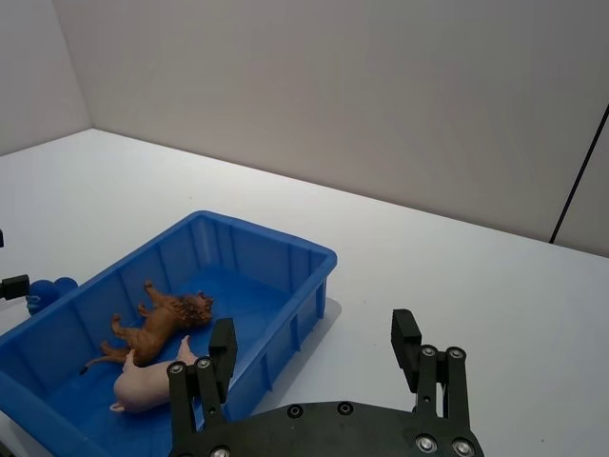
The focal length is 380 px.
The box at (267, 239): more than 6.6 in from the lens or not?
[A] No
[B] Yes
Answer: B
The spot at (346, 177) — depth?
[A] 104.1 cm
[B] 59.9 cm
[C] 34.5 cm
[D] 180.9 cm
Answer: B
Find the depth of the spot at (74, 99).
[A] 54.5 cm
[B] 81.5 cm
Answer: B
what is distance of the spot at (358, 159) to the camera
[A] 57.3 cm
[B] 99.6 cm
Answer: A
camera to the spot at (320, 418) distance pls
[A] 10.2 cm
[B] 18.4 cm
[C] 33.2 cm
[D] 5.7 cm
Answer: A
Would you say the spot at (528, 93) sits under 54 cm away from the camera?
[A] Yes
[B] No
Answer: A
